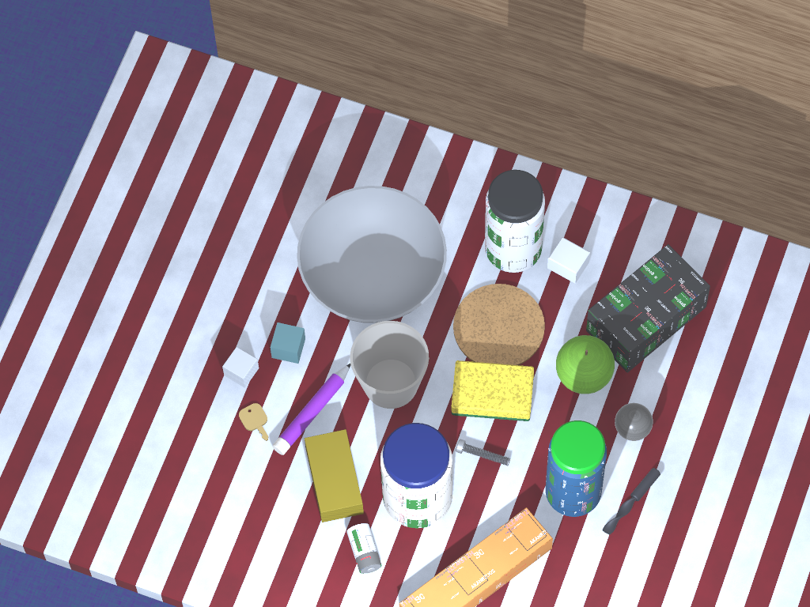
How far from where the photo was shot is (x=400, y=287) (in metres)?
3.48

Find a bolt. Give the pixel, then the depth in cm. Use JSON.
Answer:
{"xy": [481, 453], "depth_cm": 339.1}

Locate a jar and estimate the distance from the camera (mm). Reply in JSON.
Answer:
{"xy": [575, 468], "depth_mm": 3235}

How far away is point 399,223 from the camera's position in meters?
3.50

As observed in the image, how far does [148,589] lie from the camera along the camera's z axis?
334.8cm

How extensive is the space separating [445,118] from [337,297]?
0.62 metres

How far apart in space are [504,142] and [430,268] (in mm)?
595

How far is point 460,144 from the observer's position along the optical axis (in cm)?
355.7

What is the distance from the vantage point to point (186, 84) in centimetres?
359.4

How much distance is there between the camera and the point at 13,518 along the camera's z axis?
3.38m

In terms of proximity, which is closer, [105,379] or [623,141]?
[105,379]

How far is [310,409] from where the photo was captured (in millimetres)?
3410

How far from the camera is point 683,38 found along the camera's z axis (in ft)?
11.81

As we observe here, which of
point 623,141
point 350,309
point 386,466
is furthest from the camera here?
point 623,141

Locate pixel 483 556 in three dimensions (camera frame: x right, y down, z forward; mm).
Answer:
(86, 278, 3316)

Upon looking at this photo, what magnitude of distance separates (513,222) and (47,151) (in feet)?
4.25

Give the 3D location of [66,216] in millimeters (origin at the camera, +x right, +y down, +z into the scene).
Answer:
(-396, -102, 3528)

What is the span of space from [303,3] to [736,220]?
64.1 centimetres

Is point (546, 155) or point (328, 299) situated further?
point (546, 155)
